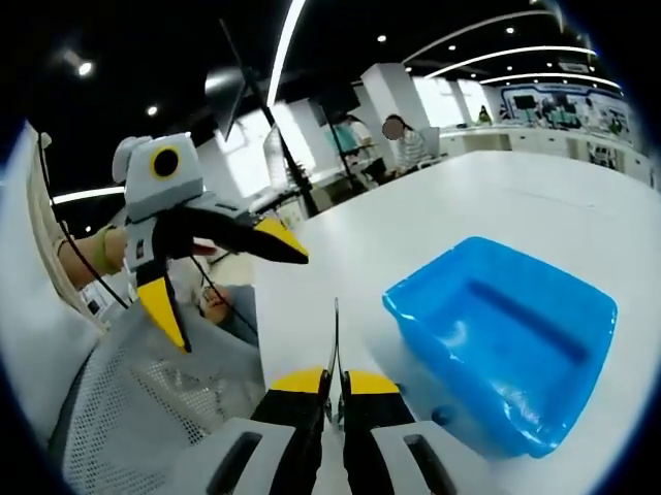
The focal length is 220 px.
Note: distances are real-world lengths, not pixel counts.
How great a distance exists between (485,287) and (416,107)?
402.8 cm

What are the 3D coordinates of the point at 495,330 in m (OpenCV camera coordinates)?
(0.140, 0.057, 0.144)

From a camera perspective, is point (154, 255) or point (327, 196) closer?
point (154, 255)

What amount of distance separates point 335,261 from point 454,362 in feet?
0.94

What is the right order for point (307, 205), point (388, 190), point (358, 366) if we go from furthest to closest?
point (307, 205) → point (388, 190) → point (358, 366)

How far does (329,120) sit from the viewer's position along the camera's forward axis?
1.48 meters

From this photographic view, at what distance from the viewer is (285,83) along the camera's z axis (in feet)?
8.93

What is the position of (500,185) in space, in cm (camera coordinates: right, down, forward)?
(40.8, -19.3, 39.0)

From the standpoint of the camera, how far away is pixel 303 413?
6.2cm

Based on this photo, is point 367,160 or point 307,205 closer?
point 307,205

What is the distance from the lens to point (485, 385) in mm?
79

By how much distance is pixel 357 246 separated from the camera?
0.39m

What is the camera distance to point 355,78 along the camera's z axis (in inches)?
123.80

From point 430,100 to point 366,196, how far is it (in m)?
4.75

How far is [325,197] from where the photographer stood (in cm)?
259.1

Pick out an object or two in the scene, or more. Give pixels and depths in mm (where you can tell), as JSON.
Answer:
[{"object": "container", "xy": [505, 335], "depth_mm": 134}, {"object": "tweezers", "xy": [337, 345]}]

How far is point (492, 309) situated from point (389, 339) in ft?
0.34

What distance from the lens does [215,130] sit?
3.00 m
